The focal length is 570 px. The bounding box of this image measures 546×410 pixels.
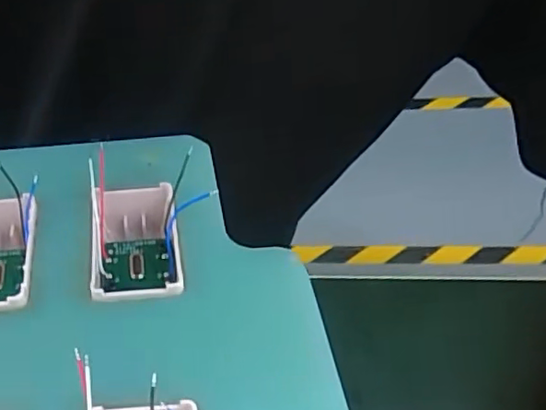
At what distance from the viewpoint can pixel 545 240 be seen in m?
0.34

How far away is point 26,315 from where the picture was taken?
105mm

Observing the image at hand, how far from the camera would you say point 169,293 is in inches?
4.41

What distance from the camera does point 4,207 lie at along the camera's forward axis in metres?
0.13

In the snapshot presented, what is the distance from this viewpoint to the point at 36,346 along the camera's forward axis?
101 mm

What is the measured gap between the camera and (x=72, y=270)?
4.51 inches

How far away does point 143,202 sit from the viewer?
0.14m

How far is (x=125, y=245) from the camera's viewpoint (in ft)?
0.42
